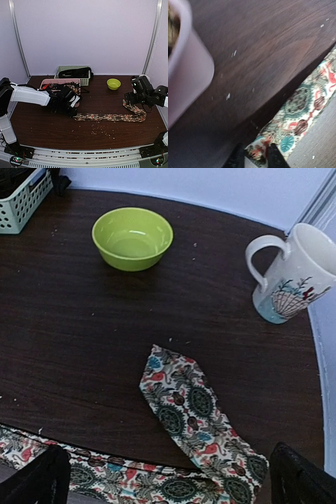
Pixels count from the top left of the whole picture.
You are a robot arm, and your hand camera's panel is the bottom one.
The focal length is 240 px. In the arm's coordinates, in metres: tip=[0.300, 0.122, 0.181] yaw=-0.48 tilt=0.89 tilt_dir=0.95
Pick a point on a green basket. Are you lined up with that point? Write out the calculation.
Green basket: pixel (0, 211)
Where the gripper would land if lowered vertically: (143, 452)
Offset right in the picture ≈ -0.252 m
Offset up in the picture ≈ 0.314 m
Picture right, in the arm's axes = (cos(yaw), sin(yaw)) = (cos(-0.48), sin(-0.48)) = (0.887, -0.462)
Picture up, in the arm's axes = (-sin(yaw), cos(yaw)) = (0.462, 0.887)
Move = offset right × picture right + offset up × picture up = -0.252 × (0.887, -0.462) + 0.314 × (0.462, 0.887) = (-0.078, 0.395) m
Target = tip + move = (0.300, 0.122) + (-0.078, 0.395) = (0.222, 0.517) m
Length of the move = √((-0.078)² + 0.395²) = 0.403 m
Lined up (within 0.02 m)? 0.403 ≥ 0.02, so no
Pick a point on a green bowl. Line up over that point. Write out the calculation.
Green bowl: pixel (132, 237)
Where the gripper would land if lowered vertically: (143, 452)
Offset right in the picture ≈ -0.029 m
Offset up in the picture ≈ 0.304 m
Picture right, in the arm's axes = (cos(yaw), sin(yaw)) = (cos(-0.48), sin(-0.48)) = (0.887, -0.462)
Picture up, in the arm's axes = (-sin(yaw), cos(yaw)) = (0.462, 0.887)
Move = offset right × picture right + offset up × picture up = -0.029 × (0.887, -0.462) + 0.304 × (0.462, 0.887) = (0.115, 0.283) m
Target = tip + move = (0.300, 0.122) + (0.115, 0.283) = (0.415, 0.405) m
Length of the move = √(0.115² + 0.283²) = 0.305 m
Lined up already (within 0.02 m)? 0.305 ≥ 0.02, so no
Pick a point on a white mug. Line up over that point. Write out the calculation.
White mug: pixel (291, 273)
Where the gripper would land if lowered vertically: (143, 452)
Offset right in the picture ≈ 0.167 m
Offset up in the picture ≈ 0.188 m
Picture right, in the arm's axes = (cos(yaw), sin(yaw)) = (cos(-0.48), sin(-0.48)) = (0.887, -0.462)
Picture up, in the arm's axes = (-sin(yaw), cos(yaw)) = (0.462, 0.887)
Move = offset right × picture right + offset up × picture up = 0.167 × (0.887, -0.462) + 0.188 × (0.462, 0.887) = (0.235, 0.090) m
Target = tip + move = (0.300, 0.122) + (0.235, 0.090) = (0.535, 0.212) m
Length of the move = √(0.235² + 0.090²) = 0.252 m
Lined up already (within 0.02 m)? 0.252 ≥ 0.02, so no
